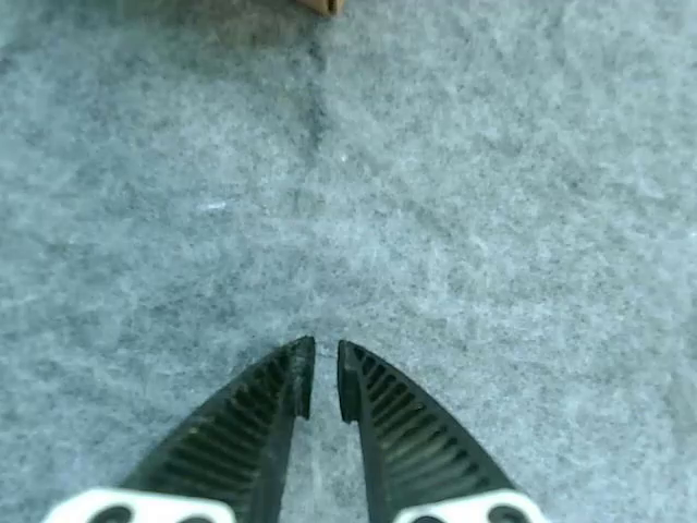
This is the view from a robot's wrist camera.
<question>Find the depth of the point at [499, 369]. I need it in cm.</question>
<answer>13.6 cm</answer>
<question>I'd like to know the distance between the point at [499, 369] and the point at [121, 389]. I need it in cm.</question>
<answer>9.9 cm</answer>
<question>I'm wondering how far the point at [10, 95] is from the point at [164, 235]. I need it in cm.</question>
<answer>5.7 cm</answer>
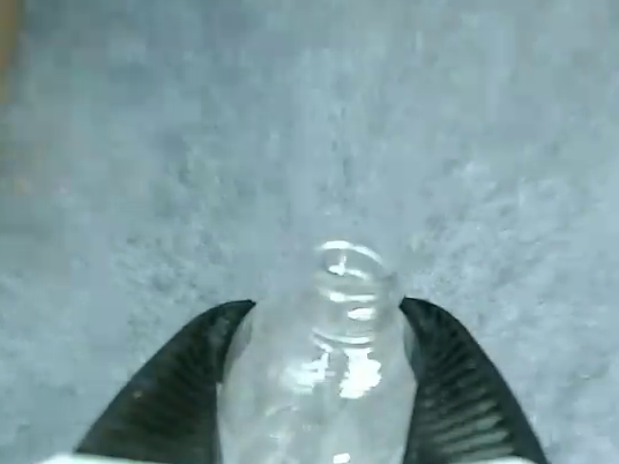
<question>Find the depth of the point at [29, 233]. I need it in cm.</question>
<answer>19.5 cm</answer>
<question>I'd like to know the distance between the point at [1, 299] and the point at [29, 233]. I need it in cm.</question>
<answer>2.9 cm</answer>
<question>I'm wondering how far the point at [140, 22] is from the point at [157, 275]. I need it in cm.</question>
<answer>8.8 cm</answer>
